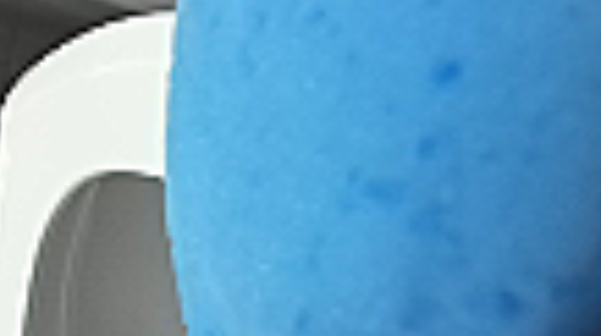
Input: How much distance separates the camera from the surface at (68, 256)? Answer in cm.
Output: I'd say 35.6 cm.
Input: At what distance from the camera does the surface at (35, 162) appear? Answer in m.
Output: Approximately 0.325 m.
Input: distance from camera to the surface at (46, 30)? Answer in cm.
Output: Estimated at 68.0 cm.
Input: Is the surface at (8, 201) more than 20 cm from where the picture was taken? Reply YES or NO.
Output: YES
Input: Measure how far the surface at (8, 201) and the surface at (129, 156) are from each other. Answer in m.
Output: It comes to 0.140 m.
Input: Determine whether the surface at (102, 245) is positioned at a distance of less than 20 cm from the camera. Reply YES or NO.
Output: NO
